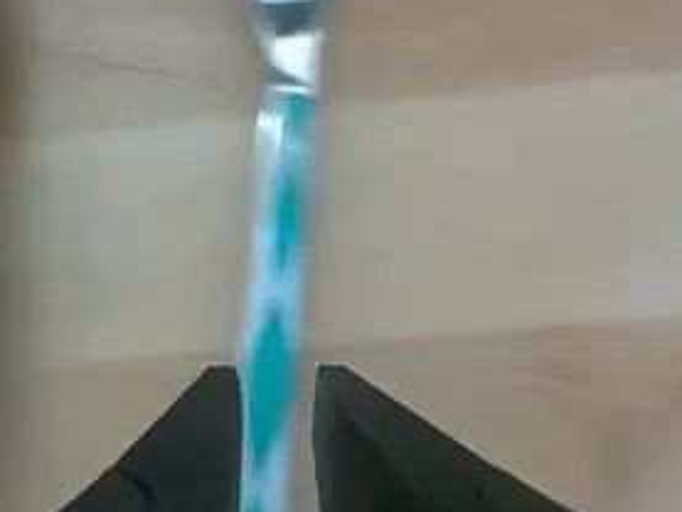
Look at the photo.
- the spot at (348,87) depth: 15.0 cm
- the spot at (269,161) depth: 15.0 cm
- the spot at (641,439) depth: 15.5 cm
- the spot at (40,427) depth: 14.8 cm
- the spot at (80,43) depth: 14.8 cm
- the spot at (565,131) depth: 15.3 cm
